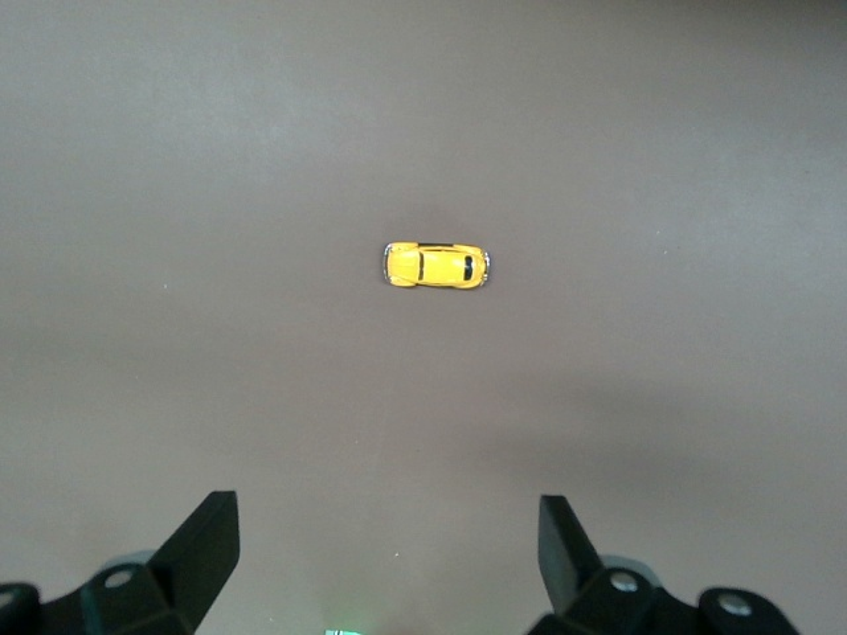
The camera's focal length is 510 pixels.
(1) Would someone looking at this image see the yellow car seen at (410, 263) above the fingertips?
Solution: Yes
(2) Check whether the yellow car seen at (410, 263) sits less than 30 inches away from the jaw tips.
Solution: Yes
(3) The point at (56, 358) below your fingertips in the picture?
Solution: No
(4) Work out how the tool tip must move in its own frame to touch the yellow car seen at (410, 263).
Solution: Left 0.1 inches, up 2.9 inches, forward 15.1 inches
